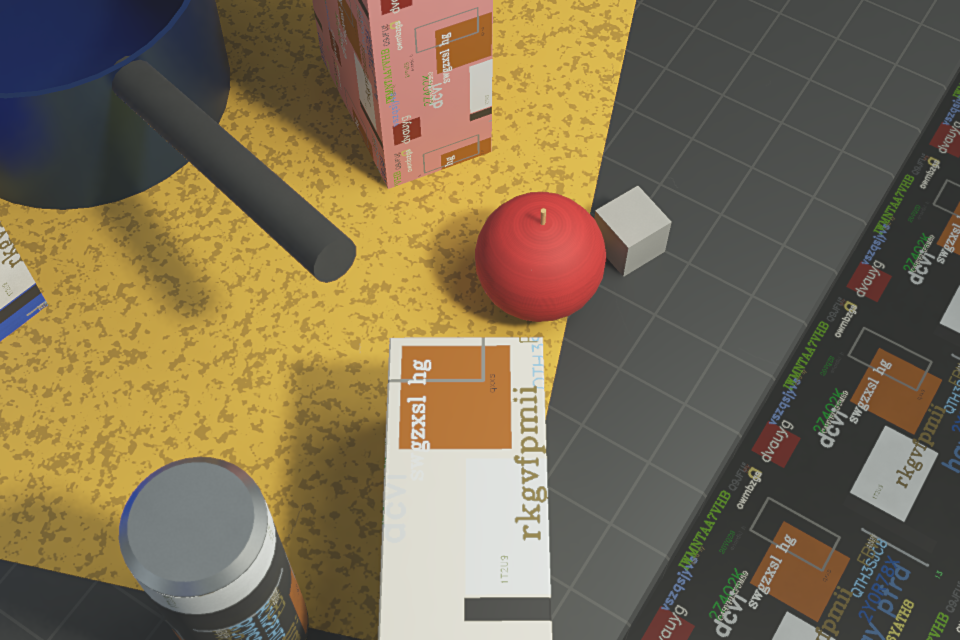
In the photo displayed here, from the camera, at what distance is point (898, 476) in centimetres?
162.0

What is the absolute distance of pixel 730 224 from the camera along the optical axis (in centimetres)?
68.1

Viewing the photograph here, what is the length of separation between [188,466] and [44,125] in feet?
0.786

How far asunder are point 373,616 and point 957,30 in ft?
1.568

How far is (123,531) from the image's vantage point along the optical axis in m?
0.455

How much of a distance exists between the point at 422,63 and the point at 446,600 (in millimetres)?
262

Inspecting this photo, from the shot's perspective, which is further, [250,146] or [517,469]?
[250,146]

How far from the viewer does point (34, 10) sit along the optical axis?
751 mm

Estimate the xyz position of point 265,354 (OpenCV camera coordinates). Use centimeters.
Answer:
(-10.7, 1.7, 64.1)

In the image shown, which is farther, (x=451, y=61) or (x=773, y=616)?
(x=773, y=616)

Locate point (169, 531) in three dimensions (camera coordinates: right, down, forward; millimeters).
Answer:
(-110, 75, 453)

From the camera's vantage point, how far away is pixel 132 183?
681 mm

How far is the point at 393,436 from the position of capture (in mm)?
532

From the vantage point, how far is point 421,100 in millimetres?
641

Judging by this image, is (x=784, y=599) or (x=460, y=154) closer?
(x=460, y=154)

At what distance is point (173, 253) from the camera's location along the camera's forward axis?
0.671 meters

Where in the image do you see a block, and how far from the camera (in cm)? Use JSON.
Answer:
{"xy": [632, 230], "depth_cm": 64.6}

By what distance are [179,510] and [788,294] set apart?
13.52 inches
